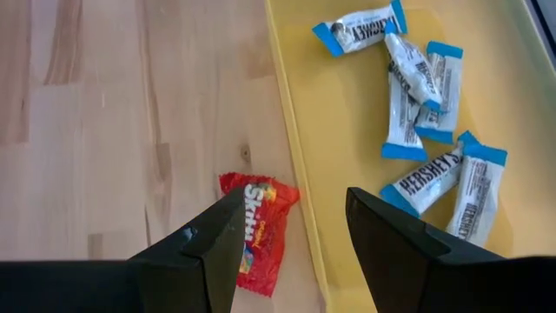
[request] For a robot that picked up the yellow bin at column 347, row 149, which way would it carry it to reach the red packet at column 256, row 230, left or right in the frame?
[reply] left
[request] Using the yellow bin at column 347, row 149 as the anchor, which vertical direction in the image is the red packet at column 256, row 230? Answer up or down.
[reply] down
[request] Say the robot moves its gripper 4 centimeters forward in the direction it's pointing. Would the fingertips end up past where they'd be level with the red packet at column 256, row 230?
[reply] no
